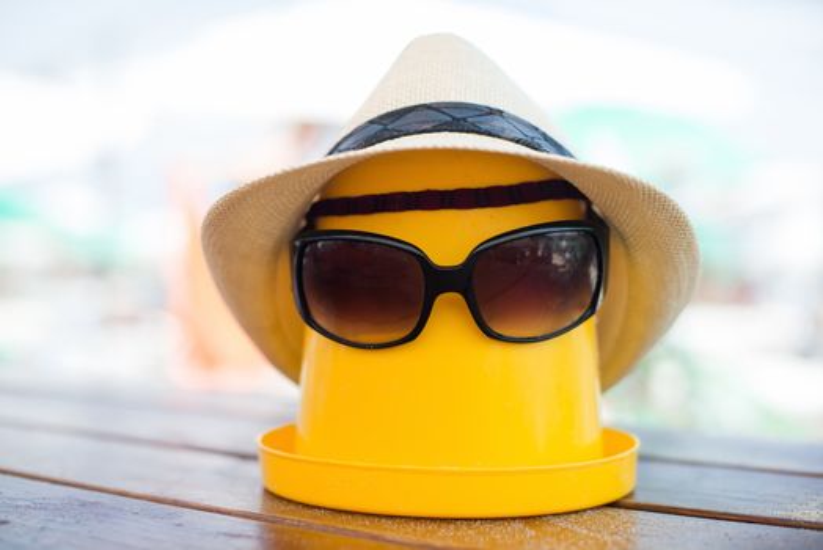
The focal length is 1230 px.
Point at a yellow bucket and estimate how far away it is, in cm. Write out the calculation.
Pixel: (448, 382)
Edge pixels: (429, 153), (460, 514)
Apparent span = √((460 − 429)² + (514 − 153)²) = 362 px
Actual span ≈ 16.6 cm
Distance from the camera = focal length × actual span ÷ apparent span = 1230 × 16.6 ÷ 362 = 56.4 cm
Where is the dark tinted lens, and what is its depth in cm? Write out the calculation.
Pixel: (536, 283)
Edge pixels: (478, 307), (596, 258)
Apparent span = √((596 − 478)² + (307 − 258)²) = 128 px
Actual span ≈ 5.9 cm
Distance from the camera = focal length × actual span ÷ apparent span = 1230 × 5.9 ÷ 128 = 56.7 cm
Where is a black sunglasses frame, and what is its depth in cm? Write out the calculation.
Pixel: (449, 274)
Edge pixels: (292, 283), (607, 267)
Apparent span = √((607 − 292)² + (283 − 267)²) = 315 px
Actual span ≈ 14.2 cm
Distance from the camera = focal length × actual span ÷ apparent span = 1230 × 14.2 ÷ 315 = 55.4 cm
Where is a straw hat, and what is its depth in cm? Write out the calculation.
Pixel: (471, 128)
Edge pixels: (226, 194), (688, 222)
Apparent span = √((688 − 226)² + (222 − 194)²) = 463 px
Actual span ≈ 22.7 cm
Distance from the camera = focal length × actual span ÷ apparent span = 1230 × 22.7 ÷ 463 = 60.3 cm
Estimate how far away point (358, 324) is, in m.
0.580
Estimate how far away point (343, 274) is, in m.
0.580
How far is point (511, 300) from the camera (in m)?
0.562
